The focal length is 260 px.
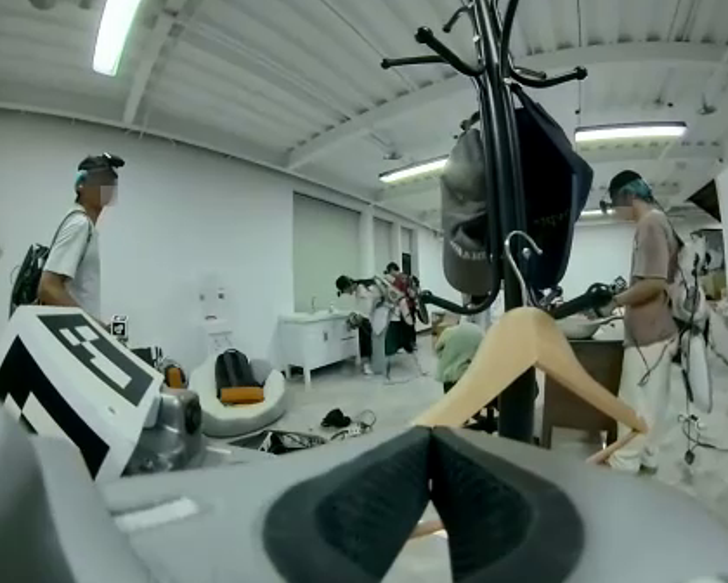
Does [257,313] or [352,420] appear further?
[257,313]

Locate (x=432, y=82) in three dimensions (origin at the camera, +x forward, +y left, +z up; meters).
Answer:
(1.980, -0.519, 1.919)

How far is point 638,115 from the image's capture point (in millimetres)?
1483

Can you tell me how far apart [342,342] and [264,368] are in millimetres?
1235

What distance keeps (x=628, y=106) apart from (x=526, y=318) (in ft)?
11.050

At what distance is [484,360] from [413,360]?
12.830 ft

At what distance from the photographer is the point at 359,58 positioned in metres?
1.793

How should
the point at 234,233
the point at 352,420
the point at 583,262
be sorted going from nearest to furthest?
1. the point at 352,420
2. the point at 234,233
3. the point at 583,262

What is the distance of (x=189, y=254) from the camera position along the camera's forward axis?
105.65 inches

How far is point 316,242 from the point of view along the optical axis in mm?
3988

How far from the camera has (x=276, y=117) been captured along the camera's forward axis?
258.3cm

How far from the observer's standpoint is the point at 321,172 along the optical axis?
377.1cm

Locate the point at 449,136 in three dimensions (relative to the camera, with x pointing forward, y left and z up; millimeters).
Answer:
(2784, -950, 1894)

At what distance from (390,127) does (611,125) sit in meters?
2.347

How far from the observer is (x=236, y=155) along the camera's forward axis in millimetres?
2882

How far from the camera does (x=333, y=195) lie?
4142 mm

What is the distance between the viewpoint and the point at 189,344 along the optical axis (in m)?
2.609

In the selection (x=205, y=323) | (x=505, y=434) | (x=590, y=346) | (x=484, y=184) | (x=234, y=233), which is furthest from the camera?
(x=234, y=233)

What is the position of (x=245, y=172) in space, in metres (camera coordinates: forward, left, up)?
(3.141, 1.522, 1.451)

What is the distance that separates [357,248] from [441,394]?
2906 mm

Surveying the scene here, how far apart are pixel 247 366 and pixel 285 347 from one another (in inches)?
35.87

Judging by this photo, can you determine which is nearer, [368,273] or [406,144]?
[406,144]

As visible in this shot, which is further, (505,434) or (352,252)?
(352,252)
